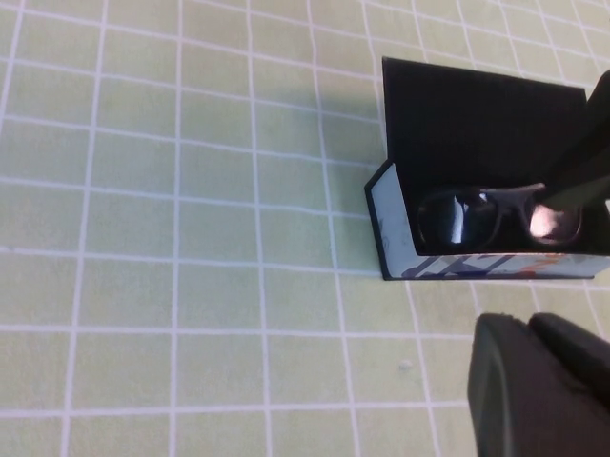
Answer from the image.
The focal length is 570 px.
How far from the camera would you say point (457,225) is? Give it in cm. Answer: ~33.9 cm.
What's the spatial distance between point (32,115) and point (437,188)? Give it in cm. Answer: ~23.8 cm.
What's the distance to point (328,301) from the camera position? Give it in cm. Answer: ~33.2 cm.
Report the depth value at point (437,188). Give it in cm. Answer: ~34.4 cm.
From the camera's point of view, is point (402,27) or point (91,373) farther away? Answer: Point (402,27).
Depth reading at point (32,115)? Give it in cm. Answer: ~32.9 cm.
